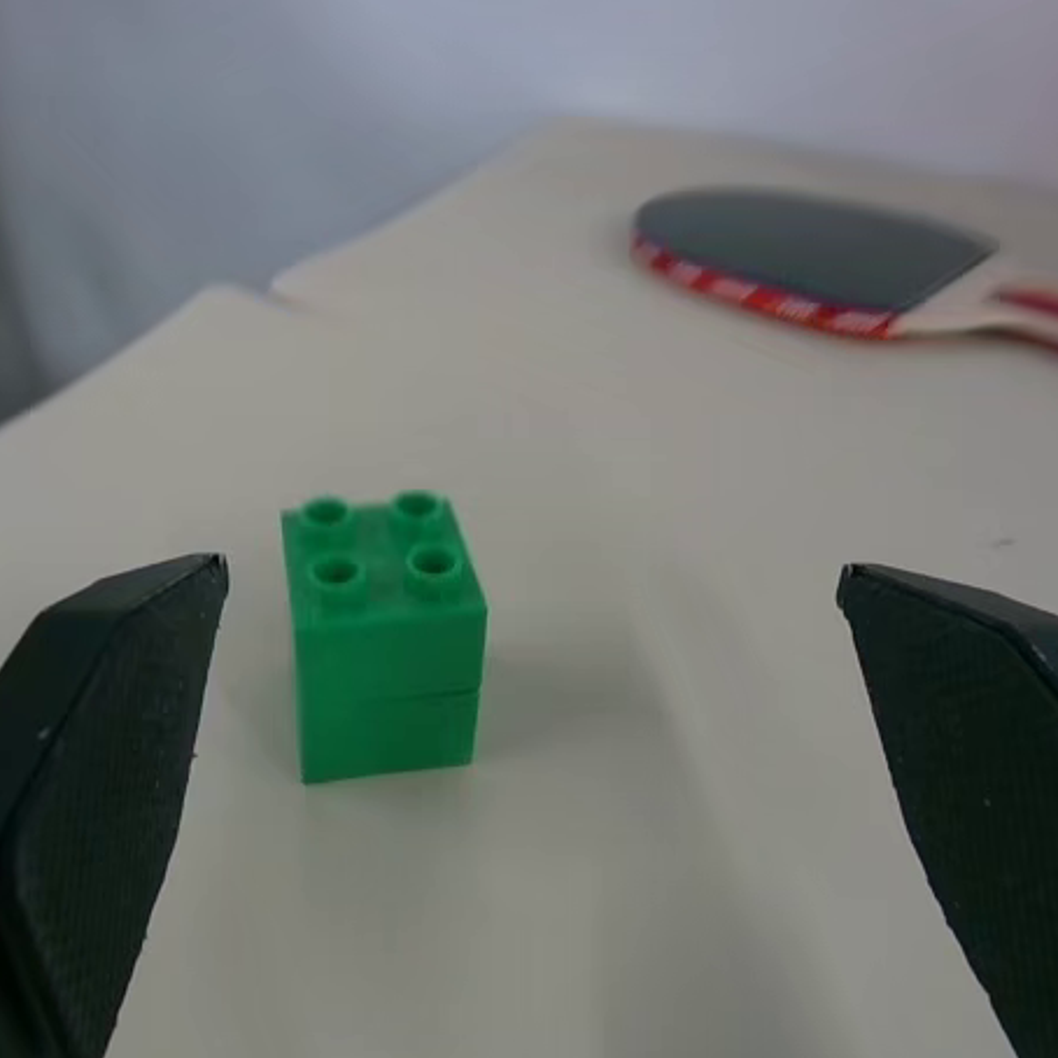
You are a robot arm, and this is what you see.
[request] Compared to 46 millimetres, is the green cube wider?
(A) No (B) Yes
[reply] (A)
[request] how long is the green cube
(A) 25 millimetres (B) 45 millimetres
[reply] (B)
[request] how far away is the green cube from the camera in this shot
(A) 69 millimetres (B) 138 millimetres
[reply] (B)
